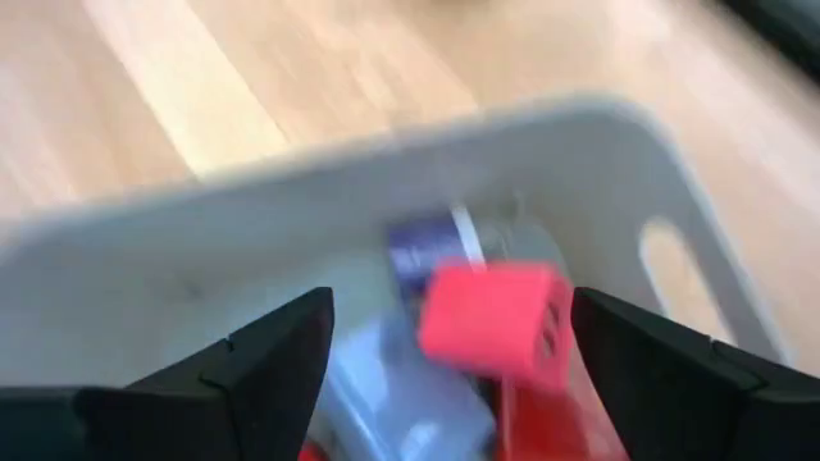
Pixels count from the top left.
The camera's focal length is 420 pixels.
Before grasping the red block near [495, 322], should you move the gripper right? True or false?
true
